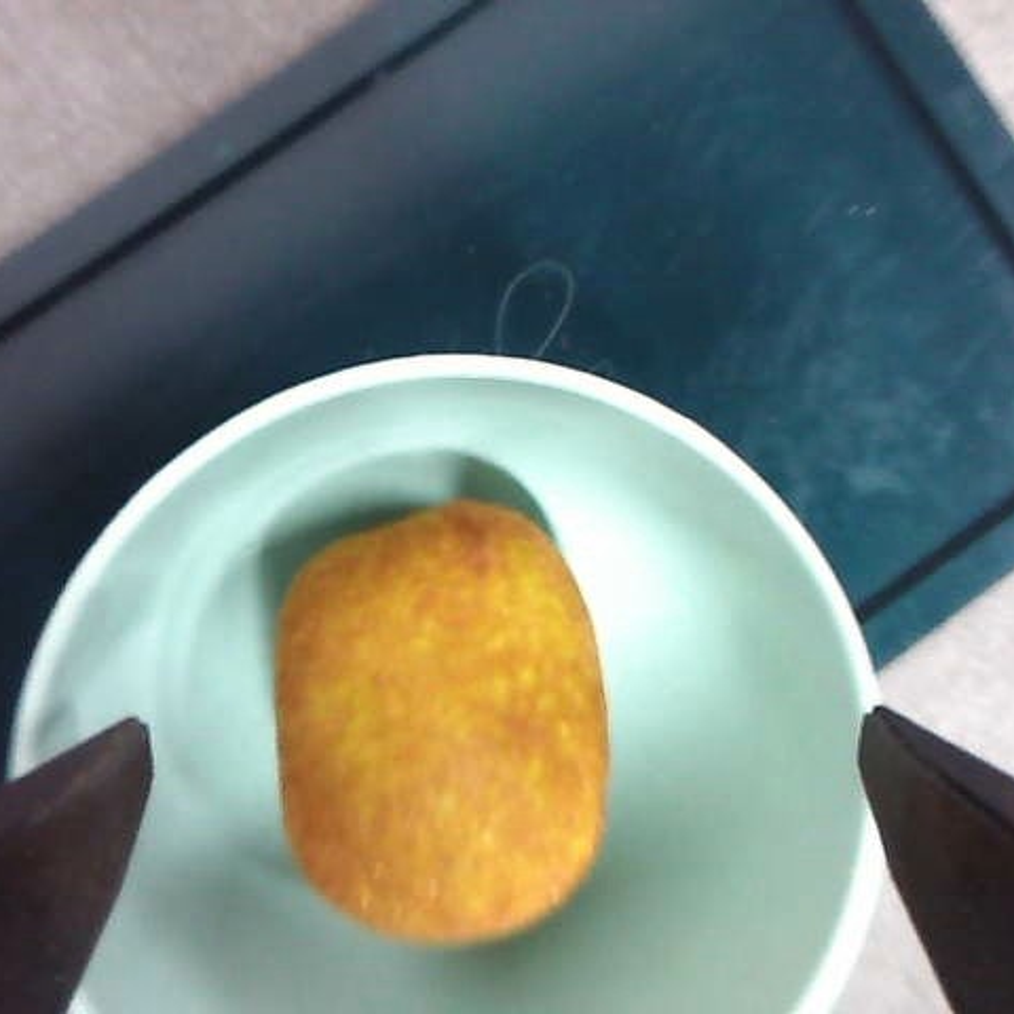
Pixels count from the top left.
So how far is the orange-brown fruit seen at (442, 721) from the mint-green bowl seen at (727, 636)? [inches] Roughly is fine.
About 2 in apart.

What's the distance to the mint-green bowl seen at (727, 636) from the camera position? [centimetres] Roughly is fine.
I'd estimate 17 cm.

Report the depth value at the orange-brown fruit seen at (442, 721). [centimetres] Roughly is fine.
Looks like 14 cm.

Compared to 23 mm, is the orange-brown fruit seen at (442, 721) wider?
Yep.

